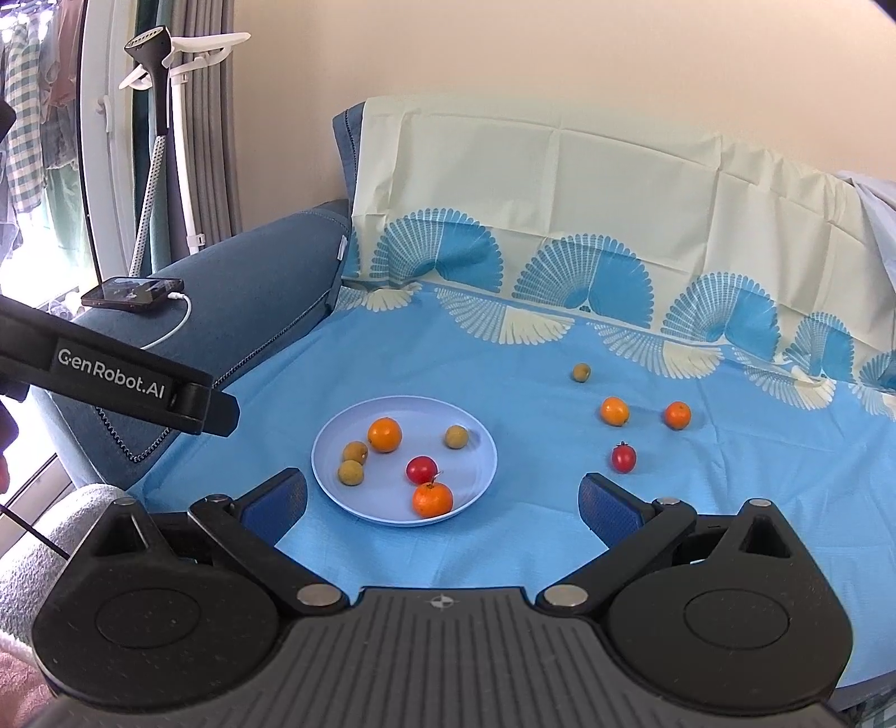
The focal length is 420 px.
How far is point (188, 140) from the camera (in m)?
0.791
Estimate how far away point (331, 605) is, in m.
0.055
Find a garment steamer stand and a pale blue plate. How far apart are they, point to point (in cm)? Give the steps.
Garment steamer stand: pixel (180, 140), depth ≈ 69.7 cm
Pale blue plate: pixel (476, 448), depth ≈ 46.8 cm
Difference in the image plane ≈ 87.9 cm
Depth difference = 69.7 − 46.8 = 22.9 cm
Total distance = √(difference in the image plane² + depth difference²) = √(87.9² + 22.9²) = 90.8 cm
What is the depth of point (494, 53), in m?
0.690
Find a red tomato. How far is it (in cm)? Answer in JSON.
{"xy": [624, 458], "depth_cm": 45.0}
